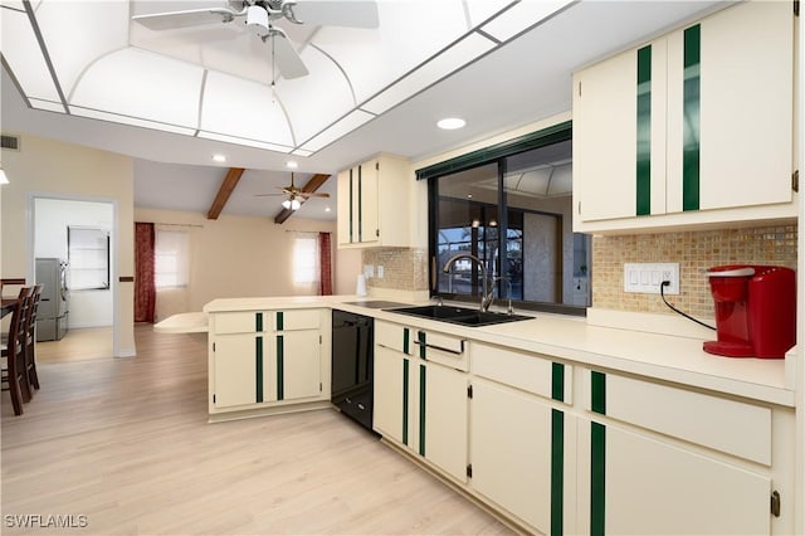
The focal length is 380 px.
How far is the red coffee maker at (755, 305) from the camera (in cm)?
121.2
